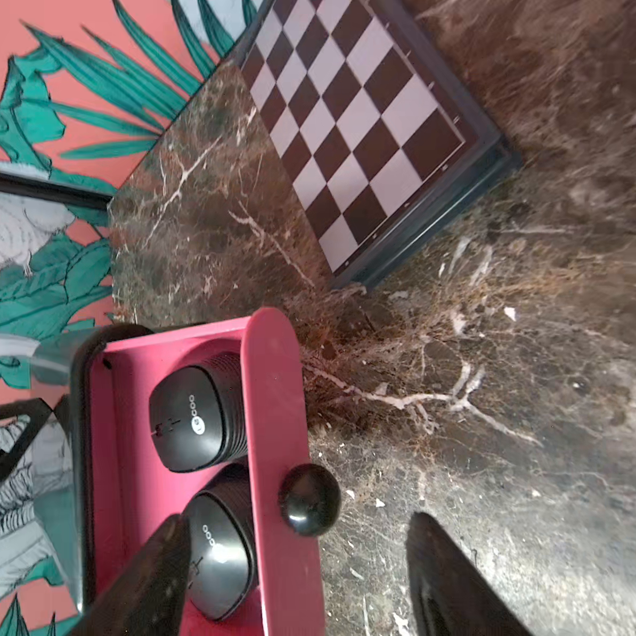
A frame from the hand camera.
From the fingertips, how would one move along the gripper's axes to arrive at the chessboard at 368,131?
Right by 4.7cm, up by 8.9cm and forward by 20.5cm
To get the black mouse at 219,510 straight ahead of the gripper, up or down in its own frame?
Down
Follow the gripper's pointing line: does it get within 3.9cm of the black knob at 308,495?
No
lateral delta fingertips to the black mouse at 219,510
Left by 4.1cm
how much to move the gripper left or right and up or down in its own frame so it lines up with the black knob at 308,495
Right by 0.5cm and down by 5.0cm
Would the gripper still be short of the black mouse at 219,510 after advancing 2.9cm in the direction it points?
Yes
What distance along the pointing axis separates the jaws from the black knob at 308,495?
5.2cm
